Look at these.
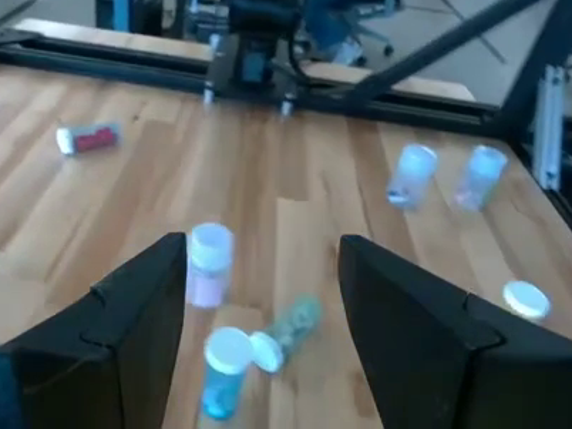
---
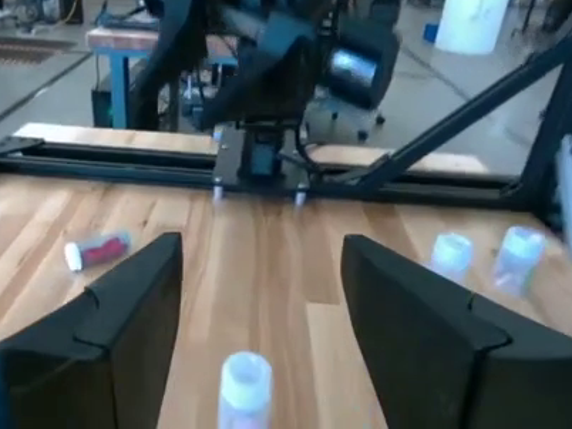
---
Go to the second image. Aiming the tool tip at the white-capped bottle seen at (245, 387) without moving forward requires 0.1 cm left and 16.3 cm down.
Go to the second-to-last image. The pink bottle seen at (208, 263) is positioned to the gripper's left.
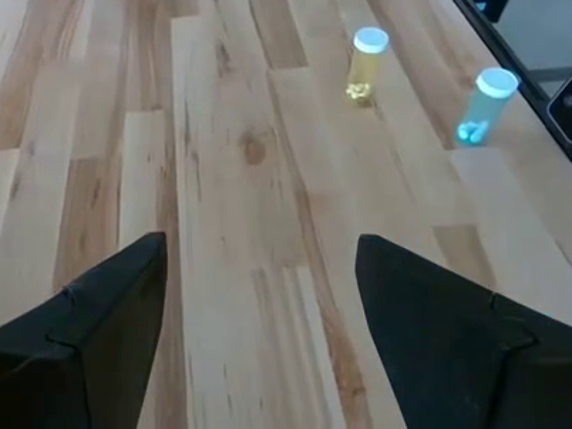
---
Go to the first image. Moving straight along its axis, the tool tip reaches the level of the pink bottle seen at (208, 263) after 18.9 cm.
